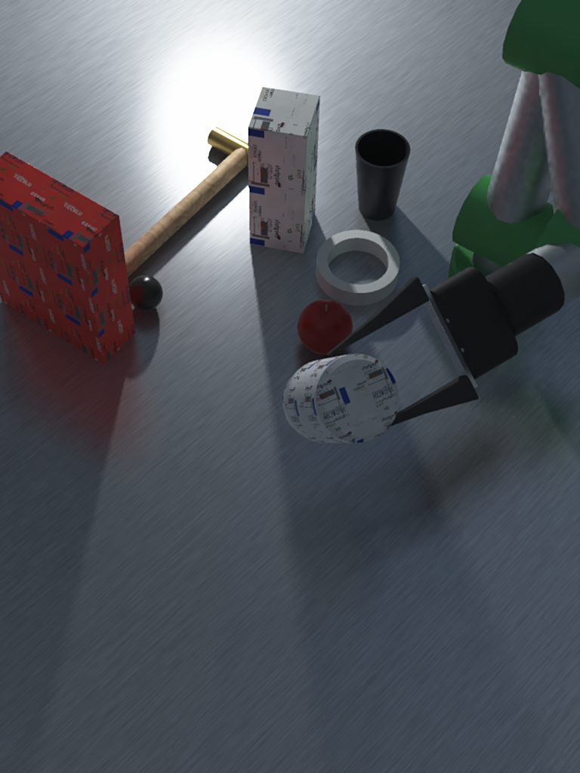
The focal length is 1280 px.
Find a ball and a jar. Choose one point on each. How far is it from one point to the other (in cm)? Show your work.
Ball: pixel (146, 293), depth ≈ 151.9 cm
Jar: pixel (341, 399), depth ≈ 122.6 cm
Difference across the image ≈ 25.3 cm
Depth difference = 151.9 − 122.6 = 29.3 cm
Total distance = √(difference across the image² + depth difference²) = √(25.3² + 29.3²) = 38.7 cm
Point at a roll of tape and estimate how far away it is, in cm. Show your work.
Location: (362, 244)
Edges: (317, 265), (398, 270)
Span in pixels = √((398 − 317)² + (270 − 265)²) = 81 px
True span ≈ 10.0 cm
Distance from the camera = focal length × true span ÷ span in pixels = 1280 × 10.0 ÷ 81 = 158.0 cm
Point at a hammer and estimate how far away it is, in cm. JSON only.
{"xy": [192, 198], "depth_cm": 162.7}
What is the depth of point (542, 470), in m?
1.427
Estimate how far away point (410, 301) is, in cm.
130.8
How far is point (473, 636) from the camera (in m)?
1.310
